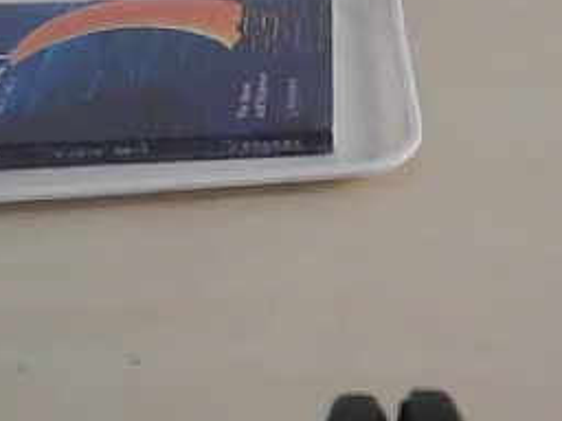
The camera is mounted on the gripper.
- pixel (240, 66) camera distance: 533 millimeters.
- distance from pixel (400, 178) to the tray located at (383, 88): 72 millimeters.
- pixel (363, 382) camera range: 373 millimeters.
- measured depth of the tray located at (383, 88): 523 millimeters.
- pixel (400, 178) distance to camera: 468 millimeters.
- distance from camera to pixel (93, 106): 512 millimeters.
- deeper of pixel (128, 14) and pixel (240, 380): Pixel (128, 14).
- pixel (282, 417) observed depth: 365 millimeters.
